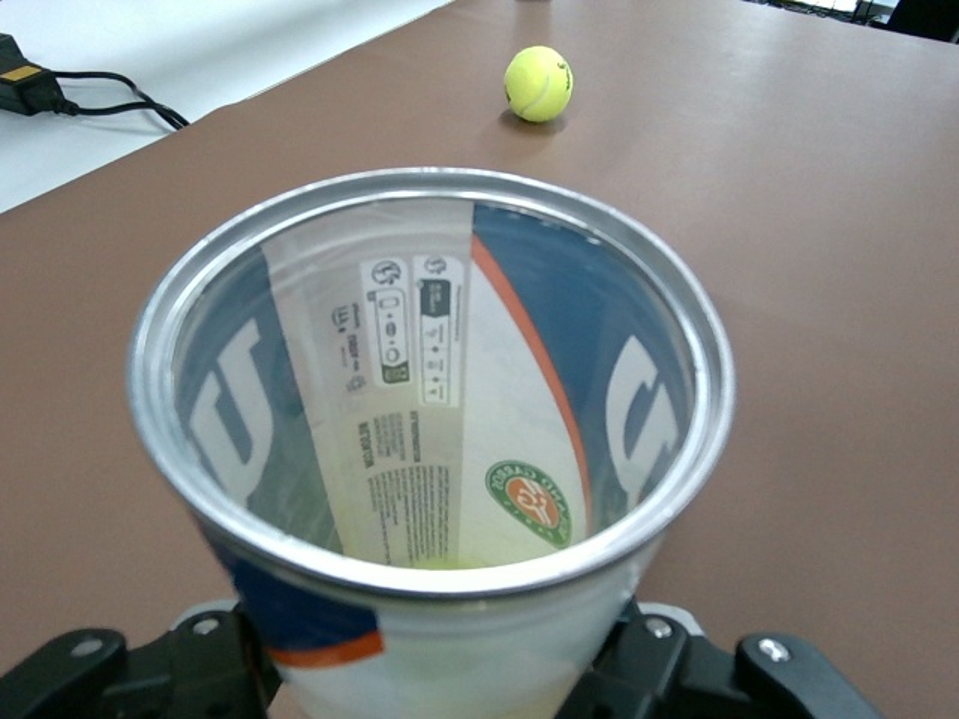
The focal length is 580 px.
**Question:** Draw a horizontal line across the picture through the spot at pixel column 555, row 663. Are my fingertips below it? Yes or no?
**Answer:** No.

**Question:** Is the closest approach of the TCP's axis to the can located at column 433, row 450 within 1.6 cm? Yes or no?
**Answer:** No.

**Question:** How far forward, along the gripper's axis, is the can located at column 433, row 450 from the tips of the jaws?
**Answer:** 24 mm.

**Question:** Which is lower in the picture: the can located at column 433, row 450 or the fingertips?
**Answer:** The fingertips.

